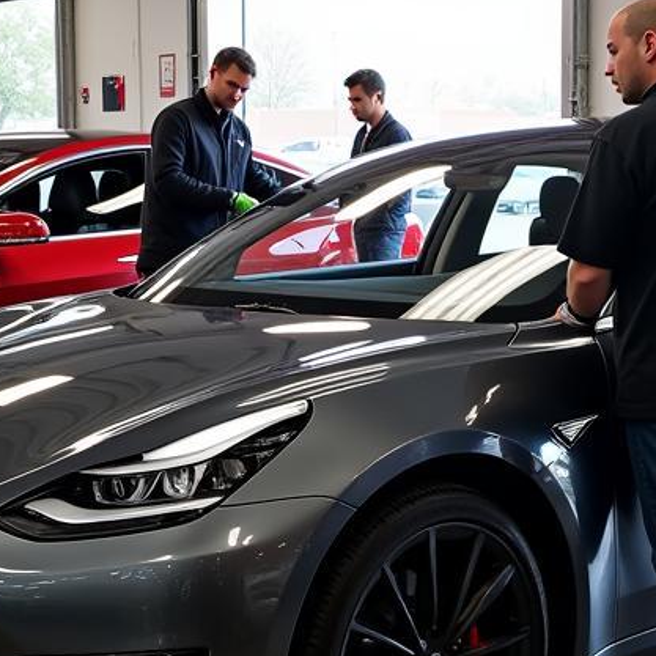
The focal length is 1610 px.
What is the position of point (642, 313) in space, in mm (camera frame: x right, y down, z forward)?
(624, -28, 3156)

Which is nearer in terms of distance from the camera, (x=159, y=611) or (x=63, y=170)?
(x=159, y=611)

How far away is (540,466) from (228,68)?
358 centimetres

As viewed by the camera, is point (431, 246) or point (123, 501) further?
point (431, 246)

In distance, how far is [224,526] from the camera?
267cm

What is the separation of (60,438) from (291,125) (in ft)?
33.5

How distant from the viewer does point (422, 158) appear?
404 centimetres

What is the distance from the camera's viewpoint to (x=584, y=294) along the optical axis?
10.4ft

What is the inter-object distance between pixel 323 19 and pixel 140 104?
185 cm

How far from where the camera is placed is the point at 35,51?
49.6 feet

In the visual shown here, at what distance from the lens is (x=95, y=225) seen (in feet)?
21.6

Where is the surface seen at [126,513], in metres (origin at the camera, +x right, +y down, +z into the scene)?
(-0.33, 0.31, 2.71)

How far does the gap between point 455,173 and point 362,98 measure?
12.8 ft

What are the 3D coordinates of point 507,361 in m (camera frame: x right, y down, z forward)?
(0.35, 0.06, 3.14)

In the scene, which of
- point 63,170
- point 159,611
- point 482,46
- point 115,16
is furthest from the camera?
point 115,16

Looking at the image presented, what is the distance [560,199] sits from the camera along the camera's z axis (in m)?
3.66

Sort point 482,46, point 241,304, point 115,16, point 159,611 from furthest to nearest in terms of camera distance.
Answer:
point 115,16, point 482,46, point 241,304, point 159,611

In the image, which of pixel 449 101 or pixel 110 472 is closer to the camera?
pixel 110 472

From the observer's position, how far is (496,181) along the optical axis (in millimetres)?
3860

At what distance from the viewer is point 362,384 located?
295 cm

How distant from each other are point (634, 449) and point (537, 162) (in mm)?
891

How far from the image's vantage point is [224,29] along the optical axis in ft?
41.3

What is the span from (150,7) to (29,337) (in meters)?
9.91
